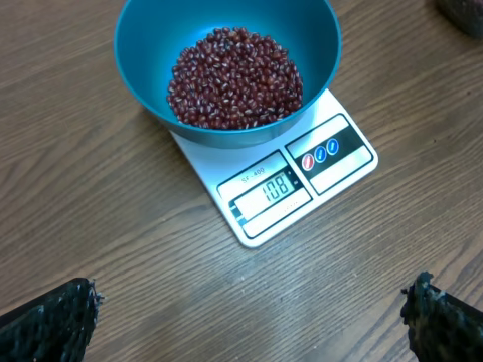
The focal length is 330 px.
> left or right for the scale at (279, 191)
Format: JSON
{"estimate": "right"}
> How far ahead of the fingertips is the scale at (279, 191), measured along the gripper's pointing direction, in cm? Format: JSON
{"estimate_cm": 18.7}
